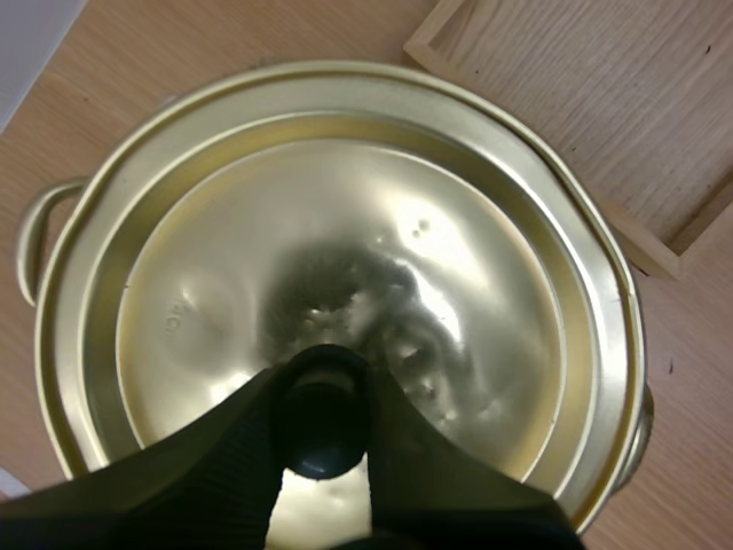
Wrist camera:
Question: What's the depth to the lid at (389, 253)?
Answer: 13.4 cm.

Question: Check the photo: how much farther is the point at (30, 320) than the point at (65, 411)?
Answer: 13.9 cm.

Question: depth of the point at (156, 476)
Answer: 6.8 cm.

